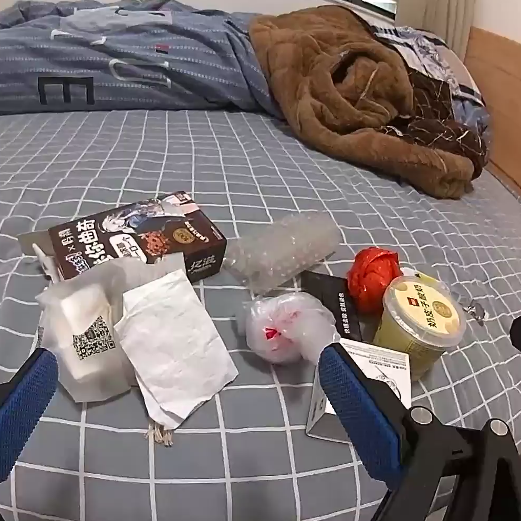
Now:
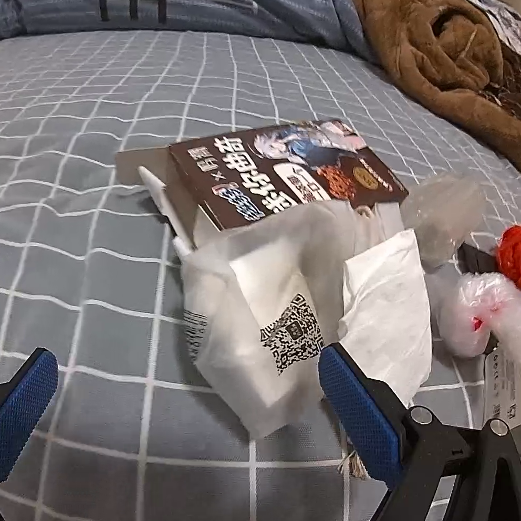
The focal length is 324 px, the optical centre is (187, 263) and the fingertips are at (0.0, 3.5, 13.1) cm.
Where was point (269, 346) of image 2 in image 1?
[74, 343]
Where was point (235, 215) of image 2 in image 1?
[74, 272]
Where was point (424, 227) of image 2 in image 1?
[248, 264]
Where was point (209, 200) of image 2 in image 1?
[62, 264]
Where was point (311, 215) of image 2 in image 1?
[109, 268]
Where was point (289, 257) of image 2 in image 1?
[98, 294]
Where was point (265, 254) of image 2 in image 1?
[82, 294]
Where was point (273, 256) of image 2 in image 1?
[88, 294]
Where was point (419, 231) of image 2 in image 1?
[246, 268]
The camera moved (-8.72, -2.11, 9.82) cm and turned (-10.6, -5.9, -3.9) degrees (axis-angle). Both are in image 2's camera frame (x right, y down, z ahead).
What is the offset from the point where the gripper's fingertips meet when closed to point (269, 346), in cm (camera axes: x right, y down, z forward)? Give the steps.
Same point in image 1: (74, 343)
Lens distortion: too large to triangulate
Depth ≈ 12.0 cm
Right of the camera ≈ 3.2 cm
Down from the camera ≈ 3.2 cm
From the fingertips = (right, down, depth) - fingertips = (3.2, 3.2, 12.0) - (0.0, 3.5, 13.1) = (3.2, -0.3, -1.1) cm
If I closed now, would that point be between the fingertips? maybe
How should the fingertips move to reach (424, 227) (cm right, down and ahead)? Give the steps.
Same point in image 1: (248, 264)
Lens distortion: too large to triangulate
Depth ≈ 19.6 cm
Right of the camera ≈ 18.0 cm
Down from the camera ≈ -2.7 cm
From the fingertips = (right, down, depth) - fingertips = (18.0, -2.7, 19.6) - (0.0, 3.5, 13.1) = (18.0, -6.2, 6.5) cm
If I closed now, would that point be between the fingertips? no
